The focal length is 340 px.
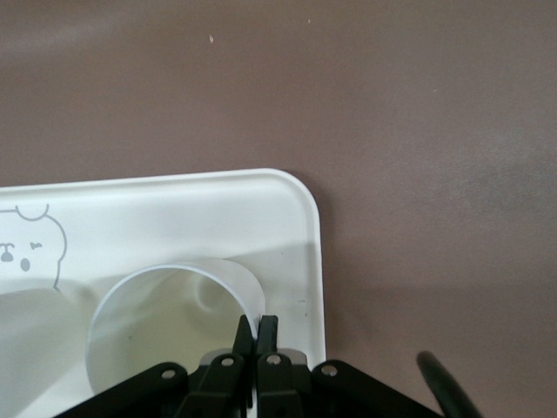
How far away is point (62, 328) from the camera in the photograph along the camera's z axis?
24.3 cm

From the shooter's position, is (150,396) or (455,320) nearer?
(150,396)

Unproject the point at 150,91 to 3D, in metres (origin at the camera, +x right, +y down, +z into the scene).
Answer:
(-0.089, -0.082, 0.231)

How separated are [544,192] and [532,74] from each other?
0.07 metres

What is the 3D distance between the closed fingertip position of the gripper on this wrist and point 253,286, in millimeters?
45

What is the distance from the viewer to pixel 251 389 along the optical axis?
12.8 centimetres

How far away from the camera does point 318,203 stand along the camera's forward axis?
0.705ft

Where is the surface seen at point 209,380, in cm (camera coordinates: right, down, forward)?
(-2.3, 5.4, 10.7)

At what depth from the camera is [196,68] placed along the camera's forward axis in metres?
0.23

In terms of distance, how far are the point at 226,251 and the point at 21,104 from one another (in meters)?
0.19

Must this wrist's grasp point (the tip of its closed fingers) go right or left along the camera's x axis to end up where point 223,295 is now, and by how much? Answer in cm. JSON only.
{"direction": "left", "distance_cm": 2.7}

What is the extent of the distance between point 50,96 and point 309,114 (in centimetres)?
19.1

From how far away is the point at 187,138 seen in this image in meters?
0.23

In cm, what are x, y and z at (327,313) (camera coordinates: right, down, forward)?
(3.0, 6.6, 21.6)

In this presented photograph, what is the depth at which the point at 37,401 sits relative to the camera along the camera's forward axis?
247 millimetres

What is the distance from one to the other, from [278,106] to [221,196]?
6.9 cm

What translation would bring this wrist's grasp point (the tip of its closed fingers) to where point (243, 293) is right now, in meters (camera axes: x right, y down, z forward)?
(-0.008, -0.018, 0.005)

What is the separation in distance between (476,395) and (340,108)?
0.19m

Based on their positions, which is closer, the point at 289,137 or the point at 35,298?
the point at 289,137

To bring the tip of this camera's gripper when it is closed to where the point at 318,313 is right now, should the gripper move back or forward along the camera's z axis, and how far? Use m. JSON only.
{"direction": "forward", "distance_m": 0.047}

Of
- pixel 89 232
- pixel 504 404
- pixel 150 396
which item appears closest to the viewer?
pixel 150 396

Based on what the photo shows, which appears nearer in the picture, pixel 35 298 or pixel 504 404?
pixel 504 404

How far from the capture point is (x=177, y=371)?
0.362 ft

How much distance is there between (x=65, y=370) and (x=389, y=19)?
1.068 feet

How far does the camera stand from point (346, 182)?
211mm

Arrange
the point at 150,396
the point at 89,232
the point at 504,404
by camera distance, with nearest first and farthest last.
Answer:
the point at 150,396 → the point at 504,404 → the point at 89,232

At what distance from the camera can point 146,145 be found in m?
0.23
